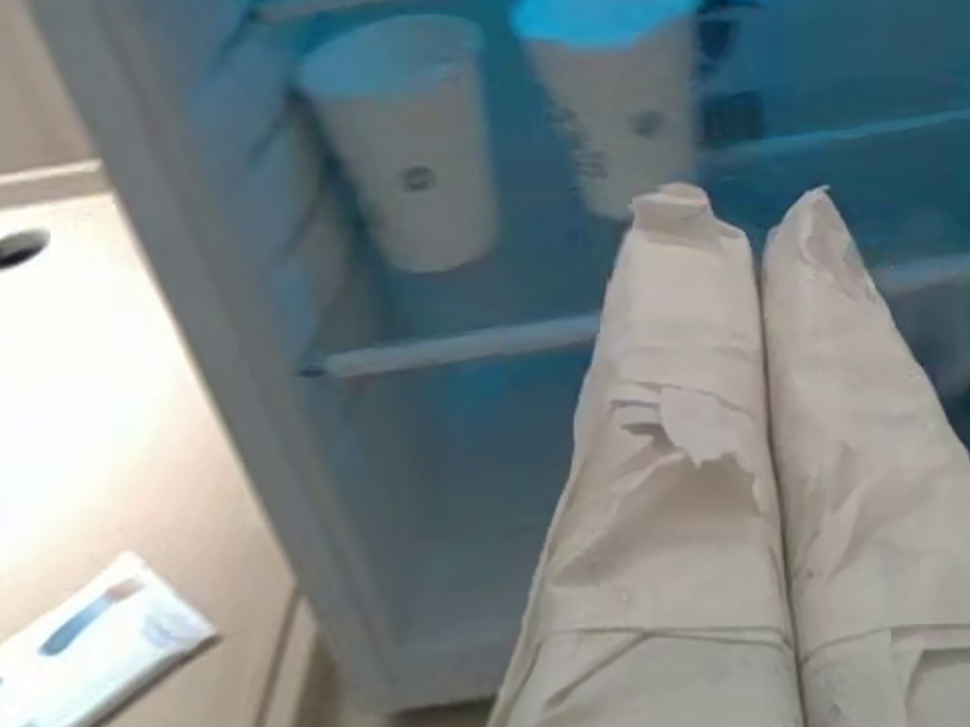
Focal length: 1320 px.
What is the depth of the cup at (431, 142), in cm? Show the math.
Real span ≈ 6.1 cm
Opposite edges: (333, 152), (486, 137)
Apparent span = √((486 - 333)² + (152 - 137)²) = 154 px
Depth = focal length · real span / apparent span = 1320 · 6.1 / 154 = 52.3 cm
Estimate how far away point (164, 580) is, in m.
0.74
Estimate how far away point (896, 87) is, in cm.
65.3
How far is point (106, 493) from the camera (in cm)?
81.2
